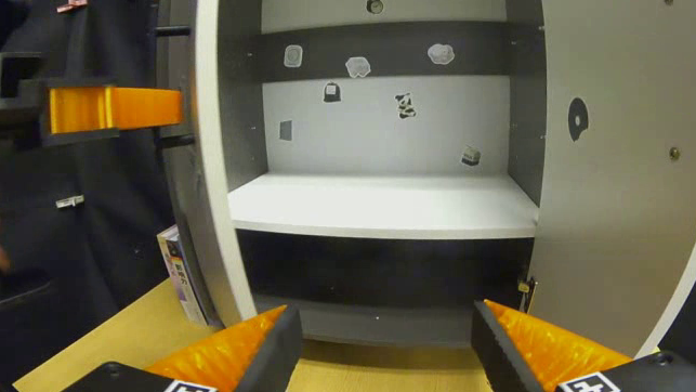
Question: Say which is more distant from the camera: point [408, 344] or point [310, 15].
Answer: point [310, 15]

Question: how much farther is point [499, 99] compared to point [566, 20]
[metres] No need to be exact. Leave out the unit.
Answer: 0.35

Question: Estimate, in the real 3D scene, the distance from point [310, 15] to point [446, 269]. [metres] No need to be exact. Leave out the unit.
Answer: 0.63

Question: distance from camera to point [446, 269] (metres)? No need to be exact. Leave out the unit.
Answer: 0.64

Question: How far is it from point [632, 136] over to point [499, 99] (metres)? No need to be exact. Leave out the unit.
Answer: 0.46

Question: Quick one: depth of point [632, 136] (metres)? No need to be exact. Leave out the unit.
Answer: 0.17

